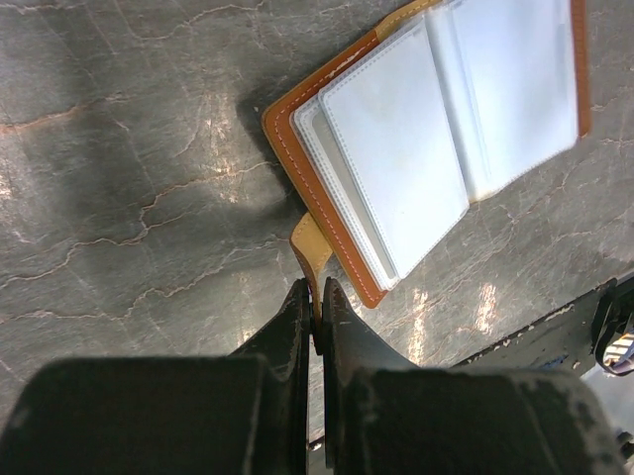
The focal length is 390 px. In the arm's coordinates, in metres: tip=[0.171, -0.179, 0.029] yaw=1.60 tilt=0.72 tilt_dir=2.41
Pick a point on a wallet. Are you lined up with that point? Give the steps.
Wallet: pixel (461, 93)
Going straight down, the gripper lands at: (291, 268)
Error right in the image ≈ 0.076 m
Error up in the image ≈ 0.071 m
Image right, in the arm's axes = (cos(yaw), sin(yaw)) = (cos(1.60), sin(1.60)) = (-0.029, 1.000)
Image up, in the arm's axes = (-sin(yaw), cos(yaw)) = (-1.000, -0.029)
Move = error right × image right + error up × image up = 0.076 × (-0.029, 1.000) + 0.071 × (-1.000, -0.029) = (-0.073, 0.074) m
Target = tip + move = (0.171, -0.179) + (-0.073, 0.074) = (0.098, -0.105) m
Length of the move = √((-0.073)² + 0.074²) = 0.104 m
Lined up (within 0.02 m)? 0.104 ≥ 0.02, so no
